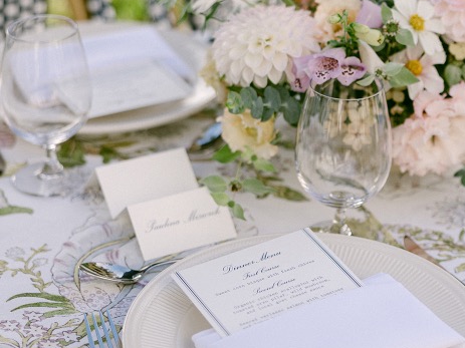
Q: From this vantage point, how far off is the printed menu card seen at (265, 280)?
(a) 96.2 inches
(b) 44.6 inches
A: (b) 44.6 inches
